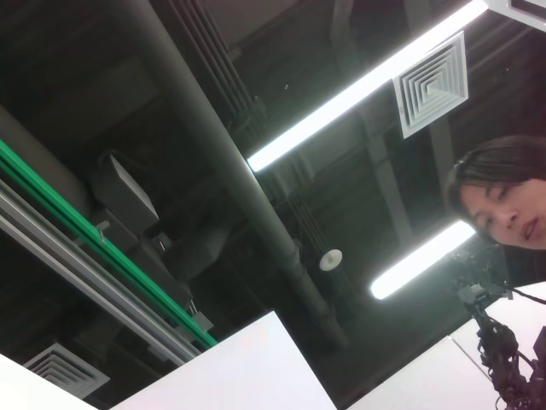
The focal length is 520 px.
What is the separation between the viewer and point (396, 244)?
10.318ft

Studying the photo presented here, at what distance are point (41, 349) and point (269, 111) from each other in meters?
1.339

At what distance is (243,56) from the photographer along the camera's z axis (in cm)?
193.0

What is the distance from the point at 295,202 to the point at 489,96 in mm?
1166

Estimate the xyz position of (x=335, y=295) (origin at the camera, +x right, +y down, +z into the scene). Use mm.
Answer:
(412, 535, 3135)

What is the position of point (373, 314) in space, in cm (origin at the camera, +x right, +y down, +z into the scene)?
(66.6, 67.6, 327.9)

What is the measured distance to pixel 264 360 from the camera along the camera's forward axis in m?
0.934

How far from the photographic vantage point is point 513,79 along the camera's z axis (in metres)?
2.724

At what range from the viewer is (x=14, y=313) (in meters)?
2.047

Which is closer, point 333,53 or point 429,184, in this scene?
point 333,53

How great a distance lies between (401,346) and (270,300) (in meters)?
0.852

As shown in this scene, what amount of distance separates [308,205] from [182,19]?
1150 millimetres

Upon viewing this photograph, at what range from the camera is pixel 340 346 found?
320.9cm

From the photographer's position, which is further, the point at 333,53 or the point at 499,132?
the point at 499,132

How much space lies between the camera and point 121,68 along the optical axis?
172.4cm

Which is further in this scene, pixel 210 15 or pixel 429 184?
pixel 429 184

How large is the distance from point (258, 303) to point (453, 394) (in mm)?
1589

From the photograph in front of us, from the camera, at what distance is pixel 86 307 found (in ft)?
7.123

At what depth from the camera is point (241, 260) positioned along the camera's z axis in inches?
100.63

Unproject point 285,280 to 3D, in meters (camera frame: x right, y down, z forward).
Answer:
(0.098, 0.397, 2.808)

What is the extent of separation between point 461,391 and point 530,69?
6.717 feet
